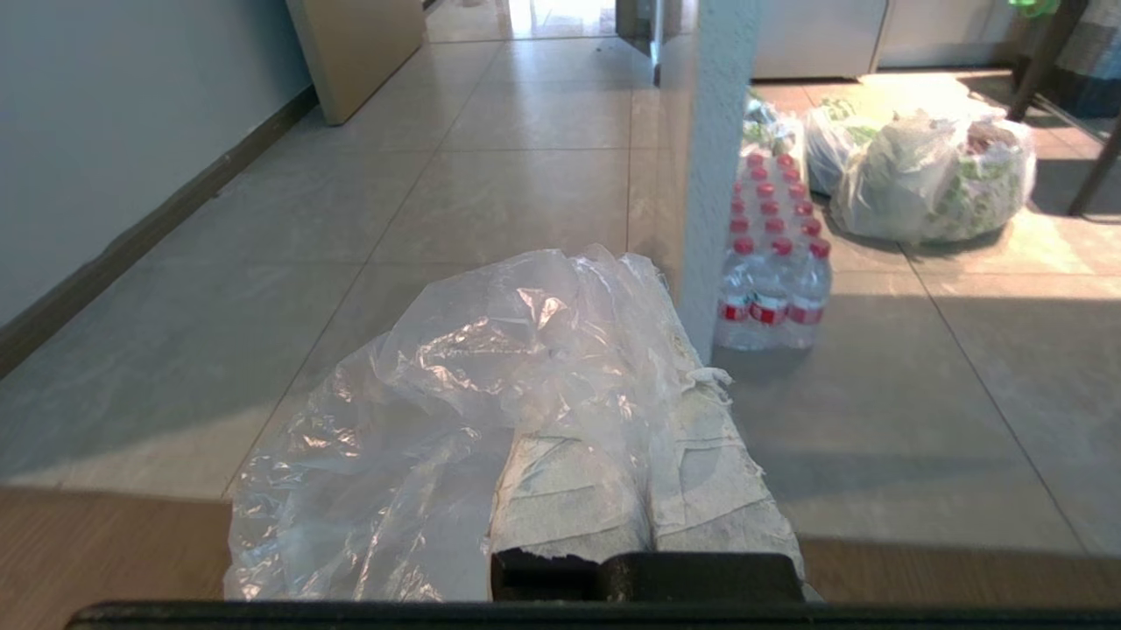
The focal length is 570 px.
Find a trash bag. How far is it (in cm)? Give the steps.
Pixel: (940, 178)
Endpoints: (929, 114), (935, 241)
Apparent size = √((935 − 929)² + (241 − 114)²) = 127 px
Real size ≈ 26.9 cm
Distance from the camera = focal length × real size / apparent size = 570 × 26.9 / 127 = 120.7 cm
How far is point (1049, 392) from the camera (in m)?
0.936
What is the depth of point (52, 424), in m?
1.002
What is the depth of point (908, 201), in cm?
119.7
